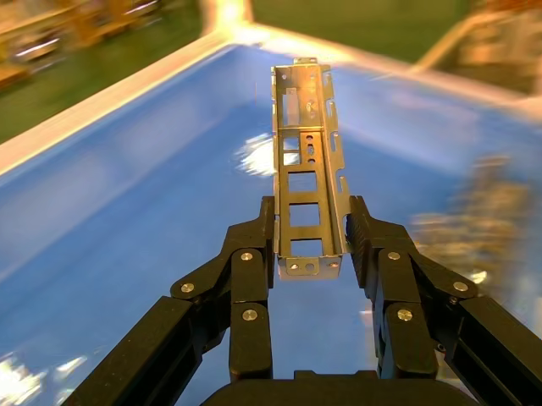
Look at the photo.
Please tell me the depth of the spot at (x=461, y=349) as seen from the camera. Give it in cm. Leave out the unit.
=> 10
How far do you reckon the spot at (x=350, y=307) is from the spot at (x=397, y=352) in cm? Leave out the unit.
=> 20
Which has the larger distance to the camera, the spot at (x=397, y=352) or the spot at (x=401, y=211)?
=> spot at (x=401, y=211)
